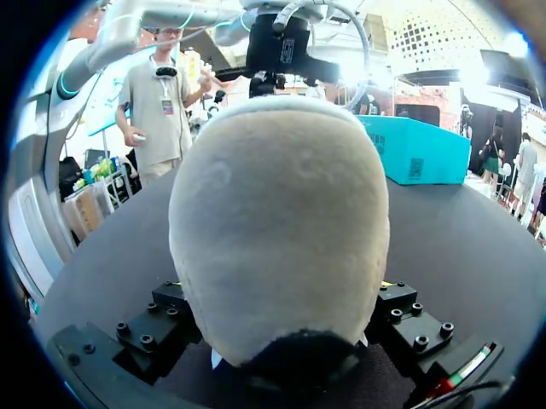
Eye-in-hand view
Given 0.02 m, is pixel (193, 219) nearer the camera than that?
Nope.
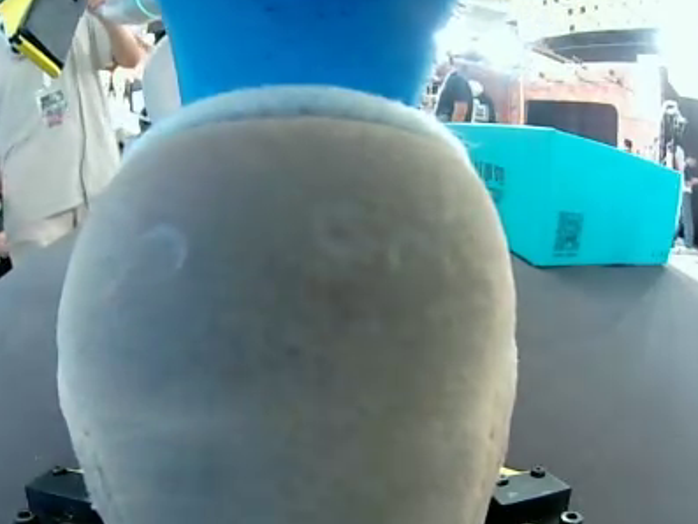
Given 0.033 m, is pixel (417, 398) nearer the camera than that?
Nope.
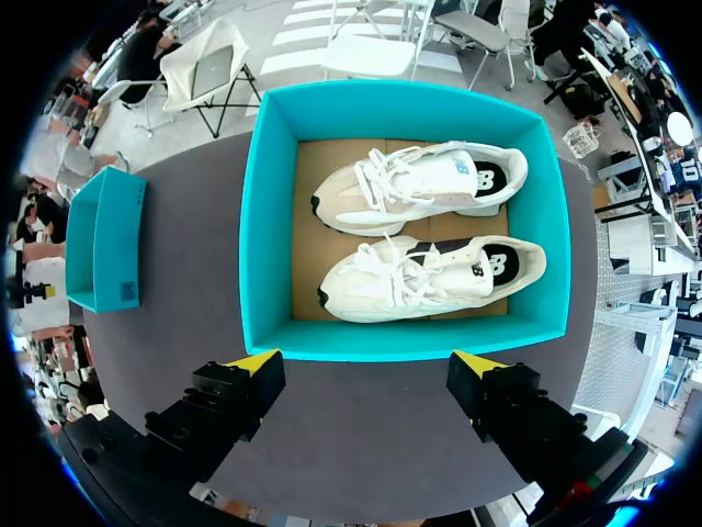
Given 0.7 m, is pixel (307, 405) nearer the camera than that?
Yep.
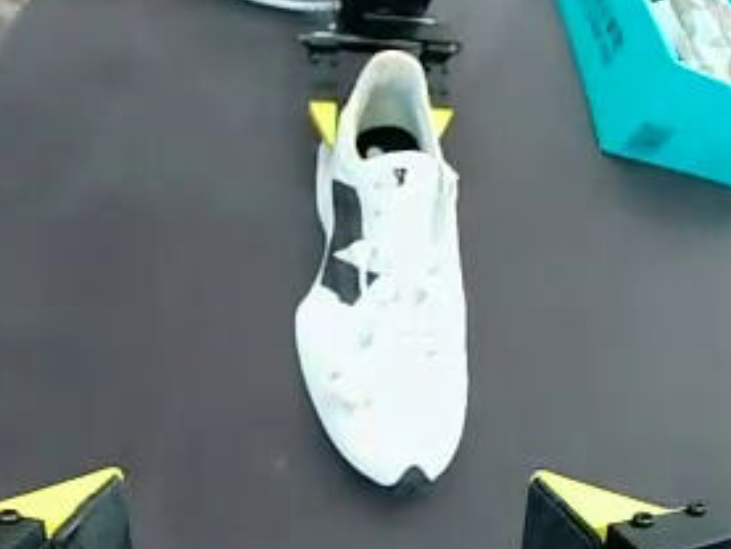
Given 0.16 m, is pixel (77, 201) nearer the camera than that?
Nope.
